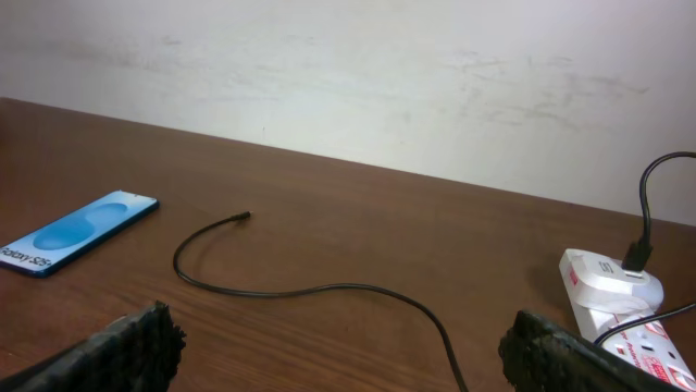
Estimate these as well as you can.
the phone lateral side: left
